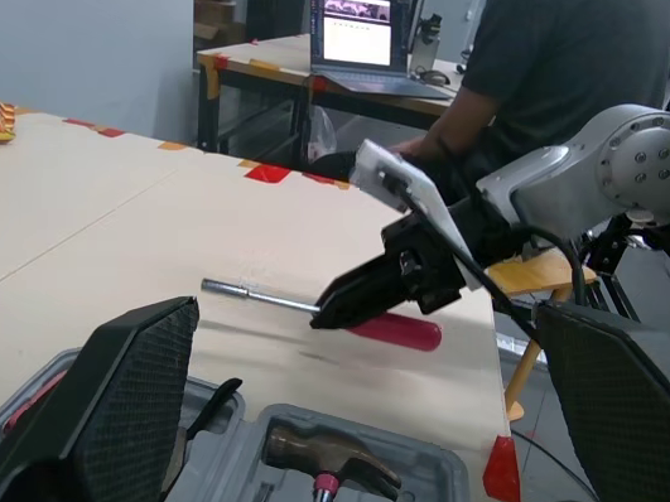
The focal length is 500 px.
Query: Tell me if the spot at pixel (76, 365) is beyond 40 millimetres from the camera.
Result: yep
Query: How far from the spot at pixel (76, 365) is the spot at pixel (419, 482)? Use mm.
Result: 244 millimetres
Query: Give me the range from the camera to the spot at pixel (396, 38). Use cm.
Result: 150.7 centimetres
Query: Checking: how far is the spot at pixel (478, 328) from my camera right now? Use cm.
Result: 43.2 centimetres
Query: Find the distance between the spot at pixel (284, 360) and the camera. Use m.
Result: 0.350 metres
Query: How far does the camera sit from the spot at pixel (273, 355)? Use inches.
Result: 13.9 inches
